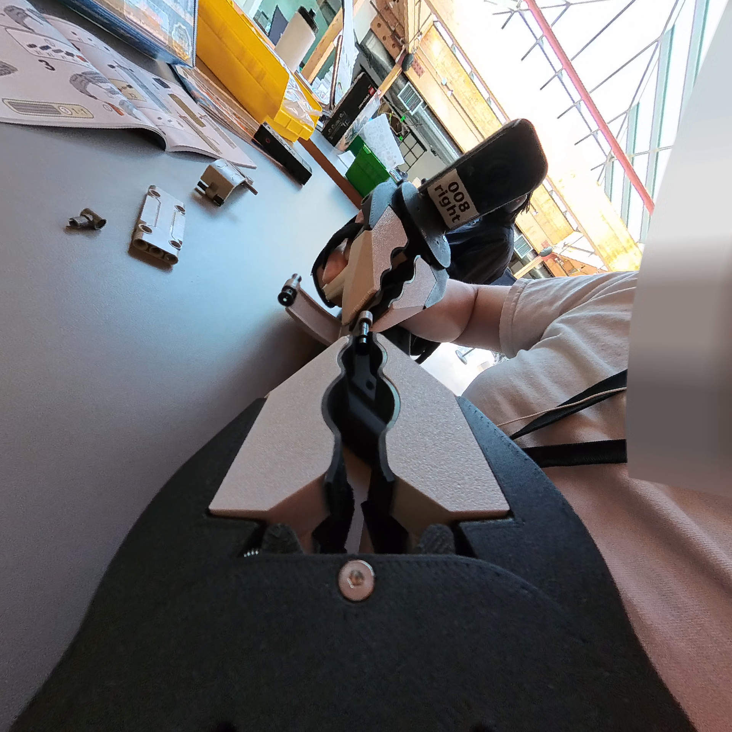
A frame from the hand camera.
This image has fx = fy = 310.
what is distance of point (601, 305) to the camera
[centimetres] 31.0 cm
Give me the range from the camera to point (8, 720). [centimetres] 6.8 cm
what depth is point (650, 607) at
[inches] 6.3 in
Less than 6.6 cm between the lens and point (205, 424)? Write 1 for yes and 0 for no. 0
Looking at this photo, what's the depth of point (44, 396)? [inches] 4.2 in
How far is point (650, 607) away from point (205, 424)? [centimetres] 24.5 cm
